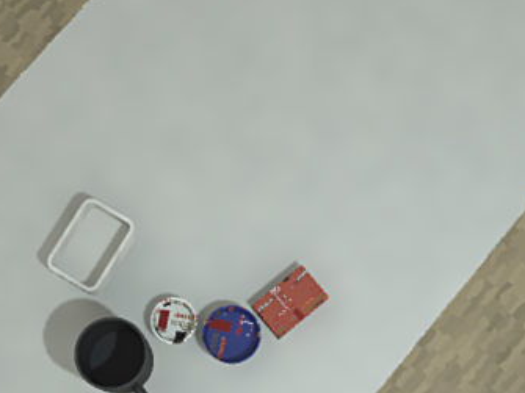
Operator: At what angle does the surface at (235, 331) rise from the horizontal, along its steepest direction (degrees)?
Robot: 0
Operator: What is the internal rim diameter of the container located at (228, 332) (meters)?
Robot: 0.065
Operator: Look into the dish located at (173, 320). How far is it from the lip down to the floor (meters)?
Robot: 0.018
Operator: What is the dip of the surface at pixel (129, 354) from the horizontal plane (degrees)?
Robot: 0
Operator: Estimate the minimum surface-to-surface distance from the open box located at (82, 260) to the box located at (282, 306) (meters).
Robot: 0.164
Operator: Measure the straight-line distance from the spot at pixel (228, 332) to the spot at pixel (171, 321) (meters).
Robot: 0.068
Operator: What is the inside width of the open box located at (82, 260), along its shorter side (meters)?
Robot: 0.060
